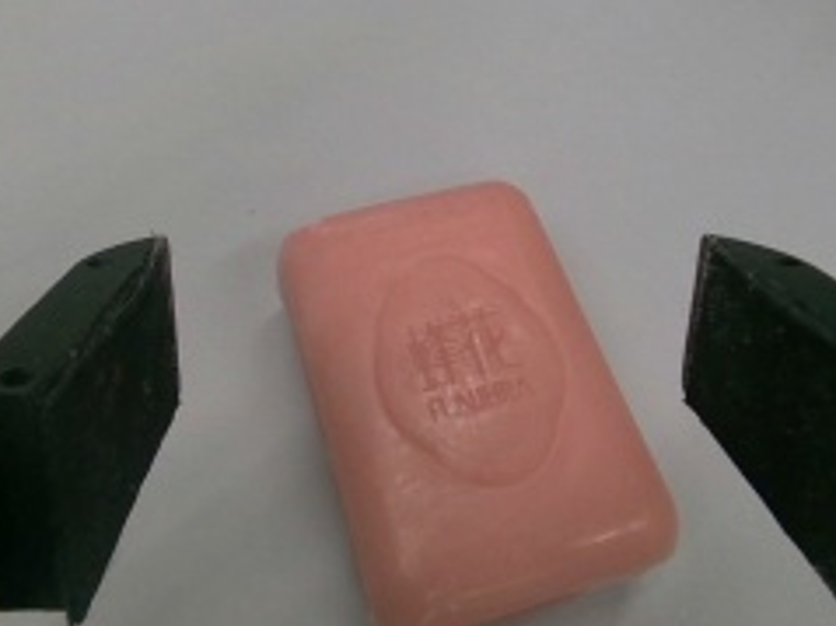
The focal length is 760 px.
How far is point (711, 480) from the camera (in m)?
0.150
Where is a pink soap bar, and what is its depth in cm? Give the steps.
Pixel: (494, 470)
Edge pixels: (403, 201), (538, 606)
Size in the image = √((538 - 403)² + (606 - 201)²) = 427 px
Physical size ≈ 7.4 cm
Depth = focal length × physical size / size in the image = 760 × 7.4 / 427 = 13.2 cm
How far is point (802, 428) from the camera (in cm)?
7.8
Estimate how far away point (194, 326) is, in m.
0.165
